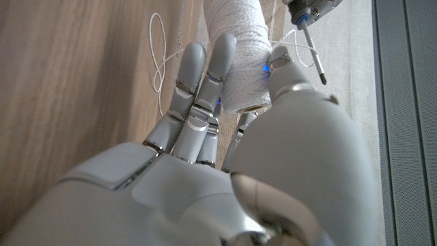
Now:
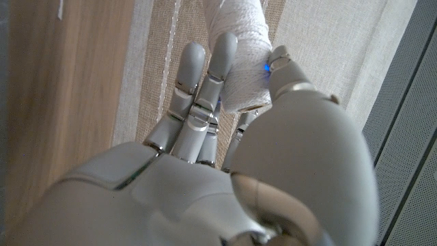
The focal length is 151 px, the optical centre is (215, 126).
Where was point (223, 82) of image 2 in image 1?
moved
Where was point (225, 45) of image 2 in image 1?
moved
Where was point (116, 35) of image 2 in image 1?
hidden
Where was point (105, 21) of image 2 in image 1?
hidden
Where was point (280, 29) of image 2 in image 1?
hidden
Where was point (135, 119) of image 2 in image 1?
hidden
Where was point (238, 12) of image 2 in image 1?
moved
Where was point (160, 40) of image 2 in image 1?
hidden
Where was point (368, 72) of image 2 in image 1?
[357, 120]
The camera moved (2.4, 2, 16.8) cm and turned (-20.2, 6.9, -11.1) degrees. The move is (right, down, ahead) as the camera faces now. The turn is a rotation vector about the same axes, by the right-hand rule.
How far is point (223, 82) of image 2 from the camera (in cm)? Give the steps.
Same point in image 1: it moved, so can't triangulate
Estimated depth: about 11.0 cm
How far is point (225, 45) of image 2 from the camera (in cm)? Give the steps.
Same point in image 1: it moved, so can't triangulate
Estimated depth: about 9.9 cm
